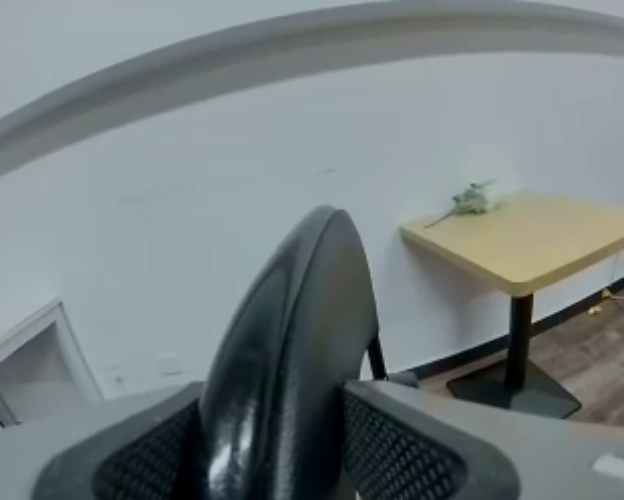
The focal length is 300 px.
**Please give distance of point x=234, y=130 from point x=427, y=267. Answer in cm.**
91.5

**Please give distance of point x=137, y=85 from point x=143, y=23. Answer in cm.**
24.2

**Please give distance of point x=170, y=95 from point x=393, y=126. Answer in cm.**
82.3

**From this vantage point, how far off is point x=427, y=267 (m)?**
1.213

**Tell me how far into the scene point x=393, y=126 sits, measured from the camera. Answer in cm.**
106.4

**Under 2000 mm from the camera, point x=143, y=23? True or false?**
True

